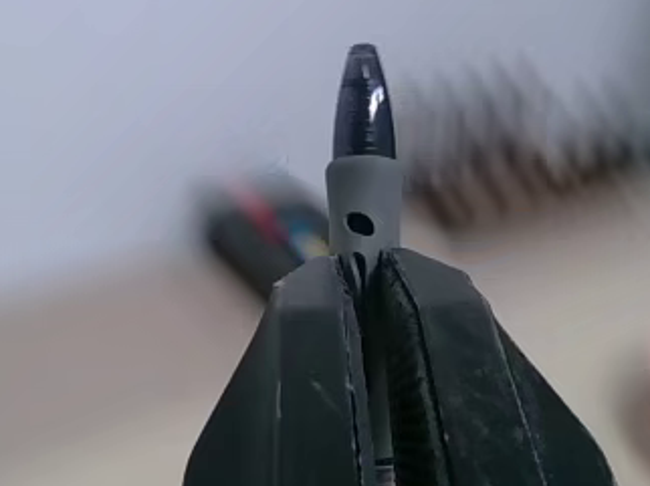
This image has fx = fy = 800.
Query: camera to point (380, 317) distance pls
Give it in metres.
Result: 0.092 metres
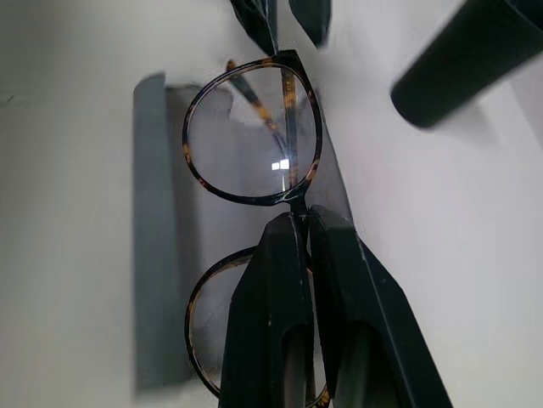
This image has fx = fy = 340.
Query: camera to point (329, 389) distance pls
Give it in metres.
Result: 0.070 metres
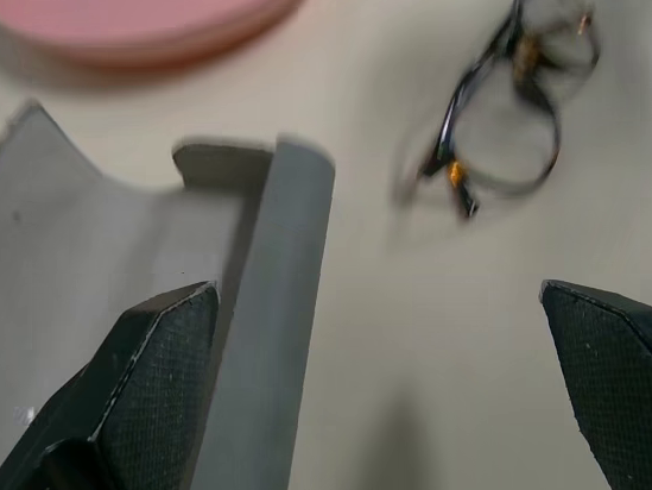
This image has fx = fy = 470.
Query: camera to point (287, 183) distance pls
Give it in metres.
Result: 0.148 metres
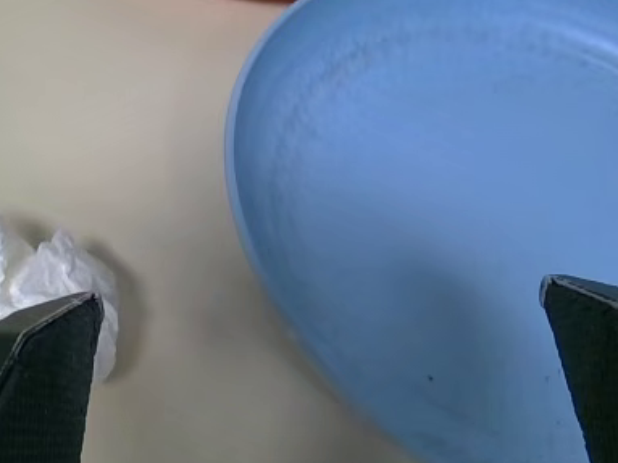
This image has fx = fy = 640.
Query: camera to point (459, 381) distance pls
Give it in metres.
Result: 0.160 metres
